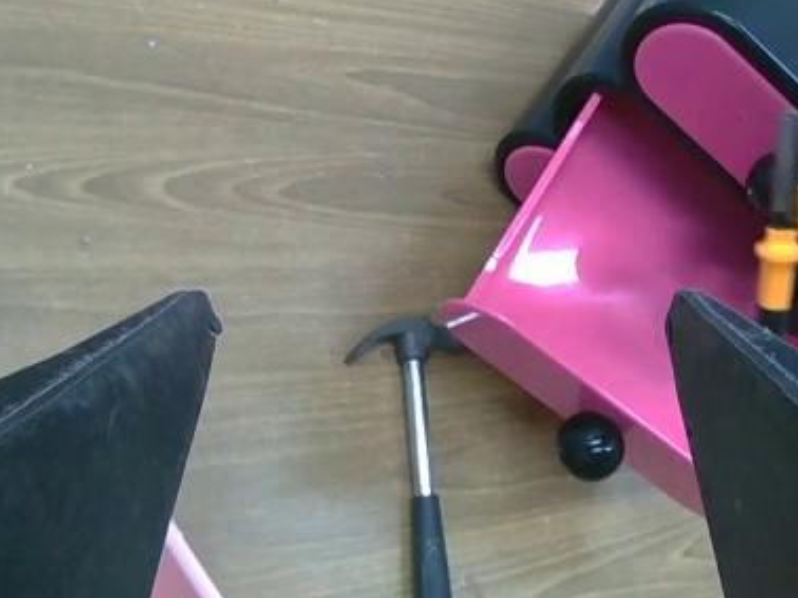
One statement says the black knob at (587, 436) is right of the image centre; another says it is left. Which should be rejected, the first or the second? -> the second
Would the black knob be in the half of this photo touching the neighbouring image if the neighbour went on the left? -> no
